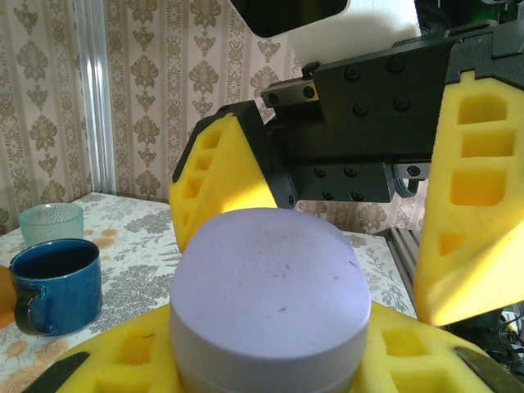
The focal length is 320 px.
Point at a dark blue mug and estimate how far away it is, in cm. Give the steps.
Location: (62, 310)
Edge pixels: (52, 240), (62, 335)
Apparent size = √((62 - 52)² + (335 - 240)²) = 96 px
True size ≈ 11.5 cm
Distance from the camera = focal length · true size / apparent size = 320 · 11.5 / 96 = 38.3 cm
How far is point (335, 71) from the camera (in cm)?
12.5
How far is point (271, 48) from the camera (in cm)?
66.8
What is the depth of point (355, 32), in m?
0.12
